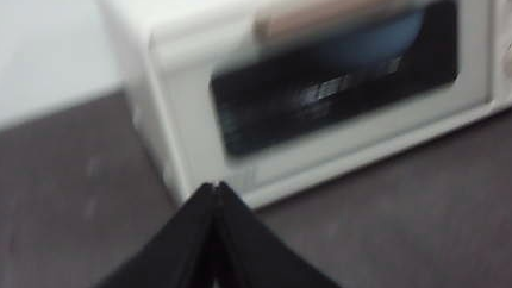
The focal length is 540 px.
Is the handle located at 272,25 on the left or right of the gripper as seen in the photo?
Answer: right
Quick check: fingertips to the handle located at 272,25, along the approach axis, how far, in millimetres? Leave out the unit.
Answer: 256
